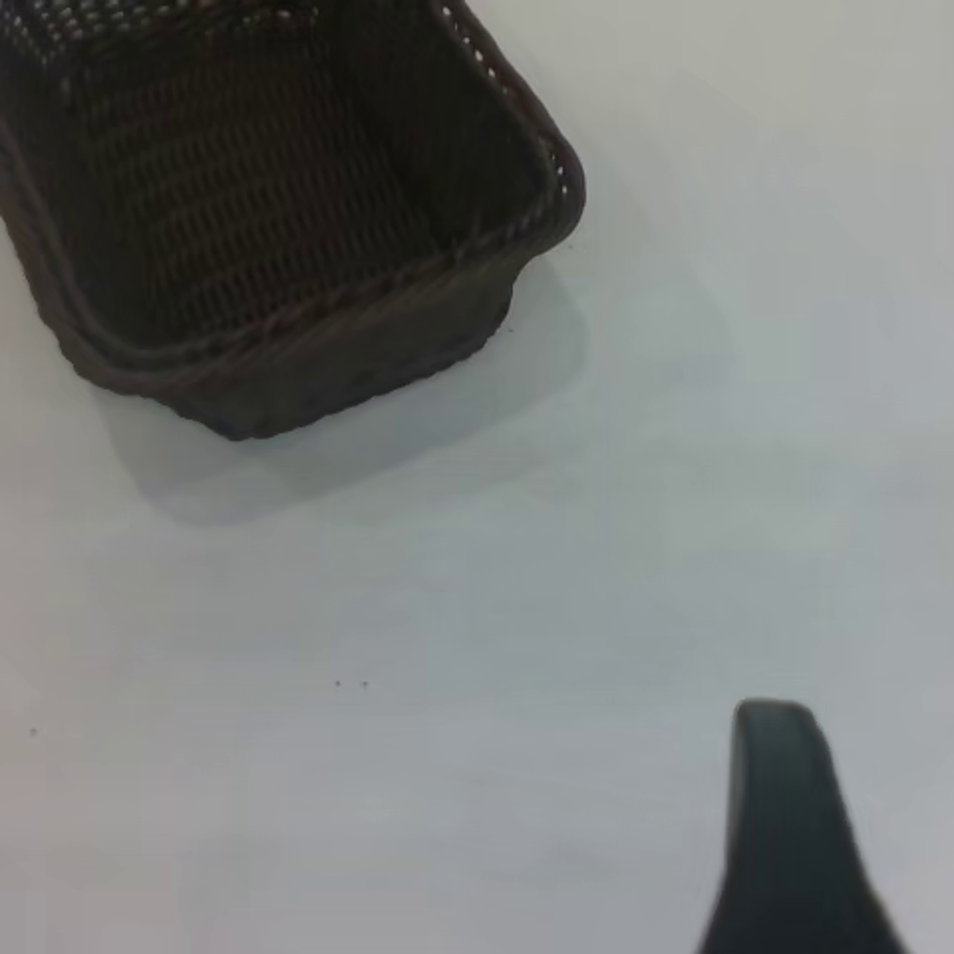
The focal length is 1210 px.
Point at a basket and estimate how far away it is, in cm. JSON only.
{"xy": [279, 209], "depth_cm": 55.1}
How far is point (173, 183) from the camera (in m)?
0.554
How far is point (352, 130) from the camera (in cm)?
57.7
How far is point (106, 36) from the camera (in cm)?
57.2
